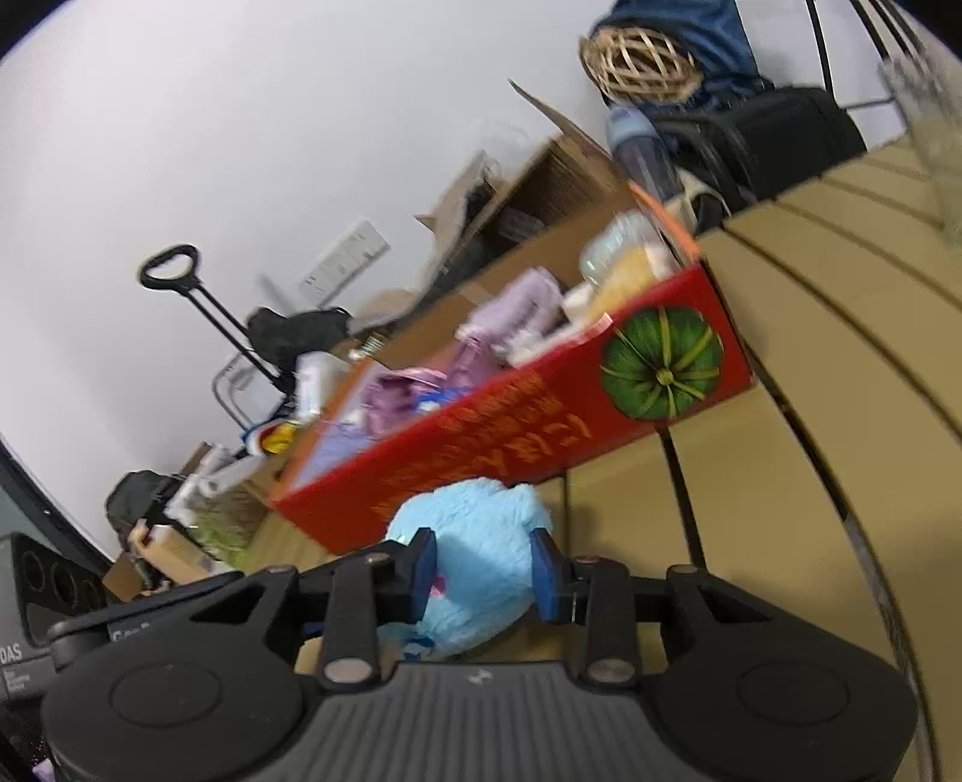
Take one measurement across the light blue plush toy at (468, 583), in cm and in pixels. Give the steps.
Physical span ~ 6.6 cm
Edges: (468, 480), (468, 649)
Span in pixels = 649 - 480 = 169 px
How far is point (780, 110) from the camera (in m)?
0.36
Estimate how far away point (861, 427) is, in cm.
12.7
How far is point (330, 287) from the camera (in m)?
1.01
